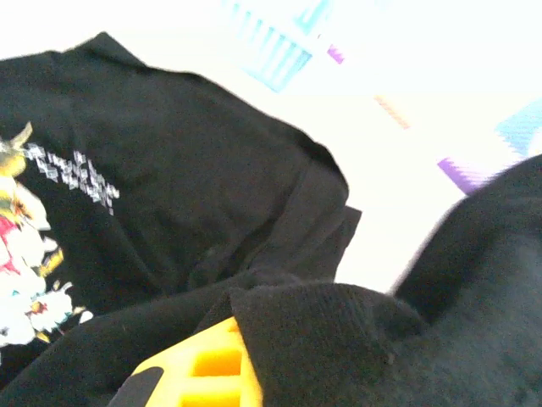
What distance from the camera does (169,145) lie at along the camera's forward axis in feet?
0.957

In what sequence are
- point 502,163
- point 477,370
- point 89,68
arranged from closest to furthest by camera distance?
point 477,370, point 89,68, point 502,163

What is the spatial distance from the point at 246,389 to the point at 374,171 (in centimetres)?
44.6

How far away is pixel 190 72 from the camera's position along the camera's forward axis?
35.0 cm

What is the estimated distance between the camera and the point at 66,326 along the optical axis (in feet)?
0.629

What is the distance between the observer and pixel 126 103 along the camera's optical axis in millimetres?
296

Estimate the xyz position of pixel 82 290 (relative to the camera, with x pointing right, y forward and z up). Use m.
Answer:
(-0.114, 0.205, -0.053)

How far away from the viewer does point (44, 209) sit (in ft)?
0.701

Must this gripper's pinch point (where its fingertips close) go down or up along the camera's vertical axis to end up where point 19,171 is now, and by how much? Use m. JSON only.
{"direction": "up", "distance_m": 0.057}

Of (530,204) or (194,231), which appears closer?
(530,204)

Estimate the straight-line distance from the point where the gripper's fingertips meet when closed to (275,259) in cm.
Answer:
20.6

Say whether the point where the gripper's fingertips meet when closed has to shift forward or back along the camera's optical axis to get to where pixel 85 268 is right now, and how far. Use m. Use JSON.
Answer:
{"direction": "forward", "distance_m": 0.120}

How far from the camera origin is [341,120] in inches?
19.26

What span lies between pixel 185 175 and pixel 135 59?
5.58 inches

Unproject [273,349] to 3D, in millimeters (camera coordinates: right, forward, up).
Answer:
(1, 65, -28)

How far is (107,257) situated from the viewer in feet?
0.735

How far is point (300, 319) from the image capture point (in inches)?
2.64

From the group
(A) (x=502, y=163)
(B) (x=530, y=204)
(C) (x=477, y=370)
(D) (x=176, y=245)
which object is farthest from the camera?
(A) (x=502, y=163)

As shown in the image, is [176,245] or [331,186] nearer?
[176,245]

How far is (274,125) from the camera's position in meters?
0.387

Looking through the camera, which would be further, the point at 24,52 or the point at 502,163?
the point at 502,163

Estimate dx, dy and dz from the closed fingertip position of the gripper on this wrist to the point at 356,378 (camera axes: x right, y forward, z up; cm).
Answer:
(1.5, -3.4, 0.4)

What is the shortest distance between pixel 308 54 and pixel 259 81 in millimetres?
77

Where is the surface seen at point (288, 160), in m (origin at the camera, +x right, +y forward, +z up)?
(0.025, 0.372, 0.049)

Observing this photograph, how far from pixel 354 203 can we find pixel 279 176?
115 millimetres

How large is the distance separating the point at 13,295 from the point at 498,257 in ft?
0.739

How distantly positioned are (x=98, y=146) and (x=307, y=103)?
0.301m
